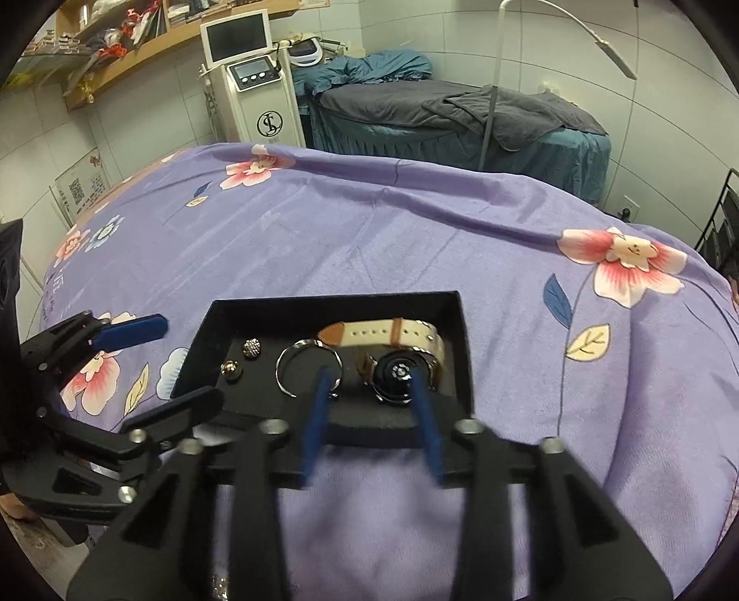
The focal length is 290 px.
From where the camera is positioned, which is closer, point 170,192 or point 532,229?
point 532,229

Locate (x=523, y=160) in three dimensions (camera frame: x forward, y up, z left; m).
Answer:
(0.582, 0.354, -0.395)

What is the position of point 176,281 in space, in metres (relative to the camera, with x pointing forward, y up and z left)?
(0.304, 0.024, 0.247)

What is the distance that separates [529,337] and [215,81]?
1536mm

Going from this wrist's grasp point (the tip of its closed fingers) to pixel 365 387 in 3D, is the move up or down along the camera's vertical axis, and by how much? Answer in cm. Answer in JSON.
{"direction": "down", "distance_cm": 2.4}

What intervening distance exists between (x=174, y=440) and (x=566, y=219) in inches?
14.58

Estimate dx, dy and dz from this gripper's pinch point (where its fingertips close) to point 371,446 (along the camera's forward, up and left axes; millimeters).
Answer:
(28, -53, -1)

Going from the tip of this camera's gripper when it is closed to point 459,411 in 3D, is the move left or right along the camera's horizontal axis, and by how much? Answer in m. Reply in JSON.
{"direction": "right", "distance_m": 0.029}

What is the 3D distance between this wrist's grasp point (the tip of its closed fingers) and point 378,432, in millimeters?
32

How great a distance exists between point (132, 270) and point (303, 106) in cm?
156.8

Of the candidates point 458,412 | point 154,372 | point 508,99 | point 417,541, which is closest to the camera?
point 458,412

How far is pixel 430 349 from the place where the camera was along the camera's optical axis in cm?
14.7

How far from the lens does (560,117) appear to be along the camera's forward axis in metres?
0.507

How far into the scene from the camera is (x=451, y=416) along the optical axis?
0.273 ft

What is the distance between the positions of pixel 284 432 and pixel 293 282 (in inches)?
8.48

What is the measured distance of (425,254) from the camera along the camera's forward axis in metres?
0.275

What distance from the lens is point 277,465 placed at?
6.4cm

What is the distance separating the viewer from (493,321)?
0.209 meters

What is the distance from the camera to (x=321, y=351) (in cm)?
21.6

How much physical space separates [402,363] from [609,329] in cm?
17.8

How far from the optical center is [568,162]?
542 millimetres

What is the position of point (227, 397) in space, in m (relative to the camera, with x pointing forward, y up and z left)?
(0.198, -0.078, 0.113)

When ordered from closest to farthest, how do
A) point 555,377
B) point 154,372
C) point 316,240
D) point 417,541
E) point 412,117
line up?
point 417,541 → point 555,377 → point 154,372 → point 316,240 → point 412,117

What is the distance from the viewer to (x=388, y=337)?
149 mm

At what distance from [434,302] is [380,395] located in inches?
2.85

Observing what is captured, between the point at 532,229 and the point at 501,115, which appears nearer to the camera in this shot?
the point at 532,229

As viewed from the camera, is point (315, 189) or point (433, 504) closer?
point (433, 504)
